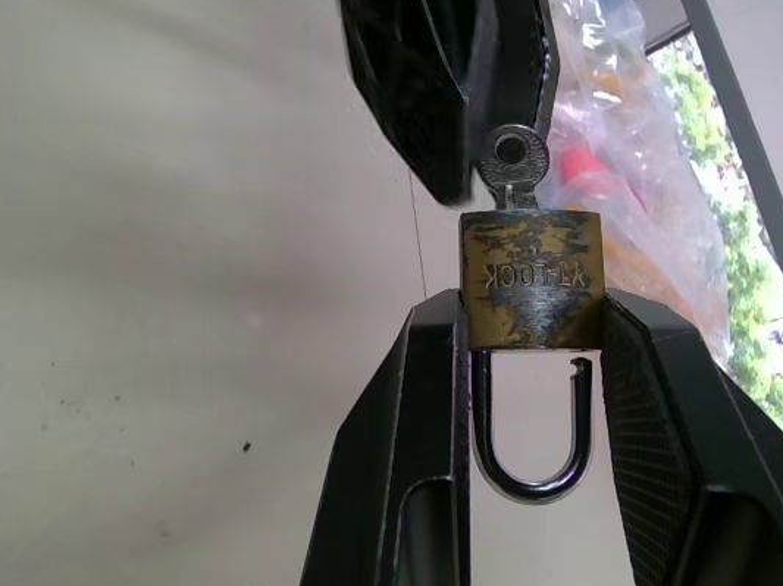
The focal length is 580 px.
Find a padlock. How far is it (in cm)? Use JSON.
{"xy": [531, 262], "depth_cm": 9.9}
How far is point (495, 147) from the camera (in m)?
0.11
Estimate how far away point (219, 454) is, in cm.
19.1
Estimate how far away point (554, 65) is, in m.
0.11
